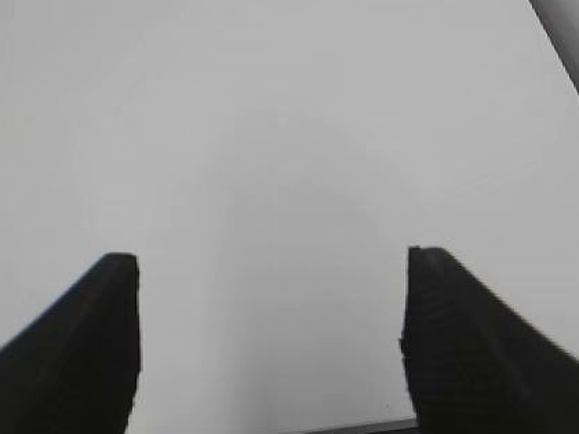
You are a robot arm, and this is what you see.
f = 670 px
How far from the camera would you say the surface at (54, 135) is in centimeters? 42.8cm
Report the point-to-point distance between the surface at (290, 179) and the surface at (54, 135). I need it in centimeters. 15.4cm
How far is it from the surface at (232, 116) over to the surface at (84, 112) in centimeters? 9.7cm
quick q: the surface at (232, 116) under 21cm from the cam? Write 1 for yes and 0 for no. 0
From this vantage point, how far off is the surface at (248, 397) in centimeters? 34.4cm
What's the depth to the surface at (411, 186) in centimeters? 41.3cm
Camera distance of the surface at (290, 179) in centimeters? 41.4cm
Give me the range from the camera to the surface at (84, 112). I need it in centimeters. 44.0cm
